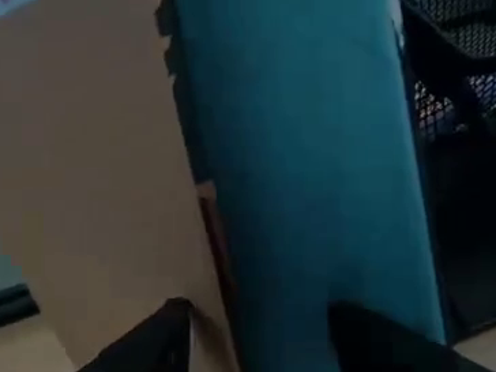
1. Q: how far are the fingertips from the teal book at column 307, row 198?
1.3 in from the fingertips.
